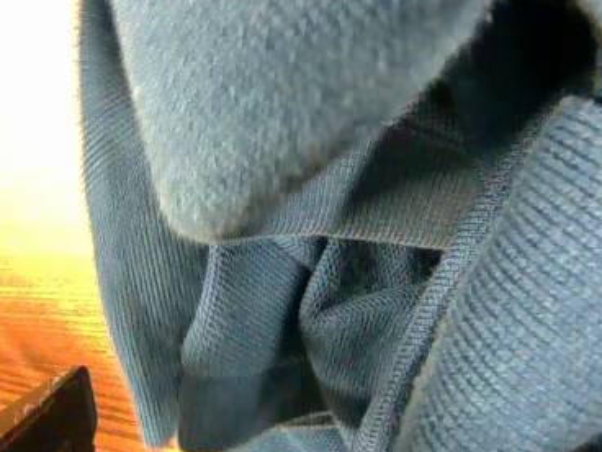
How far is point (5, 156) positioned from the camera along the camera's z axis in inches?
8.57

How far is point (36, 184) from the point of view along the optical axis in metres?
0.214

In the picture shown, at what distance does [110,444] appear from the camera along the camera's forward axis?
234mm

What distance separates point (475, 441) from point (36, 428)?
0.057 meters

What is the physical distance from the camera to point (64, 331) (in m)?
0.228

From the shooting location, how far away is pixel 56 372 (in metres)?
0.236

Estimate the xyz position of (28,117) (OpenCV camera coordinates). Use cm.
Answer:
(-10.9, -4.4, 20.8)

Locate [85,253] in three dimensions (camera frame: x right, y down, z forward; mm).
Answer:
(-86, 11, 212)

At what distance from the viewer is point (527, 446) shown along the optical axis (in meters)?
0.062

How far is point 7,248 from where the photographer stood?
0.230m

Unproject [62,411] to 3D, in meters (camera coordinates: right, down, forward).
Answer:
(-0.036, 0.028, 0.081)

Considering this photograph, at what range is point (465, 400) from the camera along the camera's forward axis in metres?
0.063

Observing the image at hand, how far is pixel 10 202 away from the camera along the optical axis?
0.730ft
